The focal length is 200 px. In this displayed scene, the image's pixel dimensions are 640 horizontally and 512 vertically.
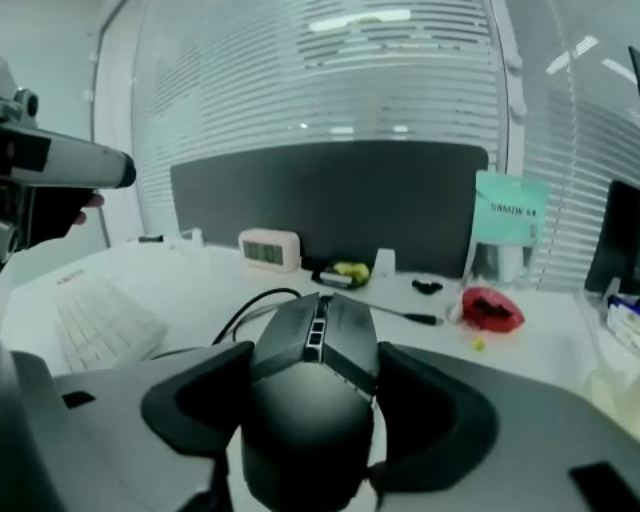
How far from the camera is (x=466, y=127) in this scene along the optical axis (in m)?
0.31

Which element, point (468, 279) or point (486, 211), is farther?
point (468, 279)

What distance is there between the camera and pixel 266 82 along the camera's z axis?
0.40 m

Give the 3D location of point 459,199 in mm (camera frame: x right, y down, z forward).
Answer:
(256, -100, 320)

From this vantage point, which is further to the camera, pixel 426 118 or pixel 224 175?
pixel 224 175

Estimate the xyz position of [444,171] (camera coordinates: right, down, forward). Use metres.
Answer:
(0.225, -0.148, 0.312)

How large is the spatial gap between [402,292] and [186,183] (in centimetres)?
67.4

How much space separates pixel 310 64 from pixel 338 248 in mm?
442

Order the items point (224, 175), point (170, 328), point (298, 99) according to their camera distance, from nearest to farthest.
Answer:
point (170, 328) → point (298, 99) → point (224, 175)

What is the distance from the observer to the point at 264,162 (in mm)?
426

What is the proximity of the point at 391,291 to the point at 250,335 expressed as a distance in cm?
25.6

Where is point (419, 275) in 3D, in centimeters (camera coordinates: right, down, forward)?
(20.6, 4.2, 39.7)

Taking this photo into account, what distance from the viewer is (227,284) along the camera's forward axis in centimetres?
39.9

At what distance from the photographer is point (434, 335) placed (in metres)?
0.27

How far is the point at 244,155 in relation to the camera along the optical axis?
1.435 ft

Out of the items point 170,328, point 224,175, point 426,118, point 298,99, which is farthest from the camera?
point 224,175

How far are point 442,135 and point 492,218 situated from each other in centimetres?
19.0

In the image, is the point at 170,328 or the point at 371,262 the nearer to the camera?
the point at 170,328

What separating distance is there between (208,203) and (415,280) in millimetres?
577

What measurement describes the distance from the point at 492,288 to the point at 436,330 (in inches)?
6.99

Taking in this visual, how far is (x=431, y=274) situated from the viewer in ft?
1.28

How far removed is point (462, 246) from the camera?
34.7cm

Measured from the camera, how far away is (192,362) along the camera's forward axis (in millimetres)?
66
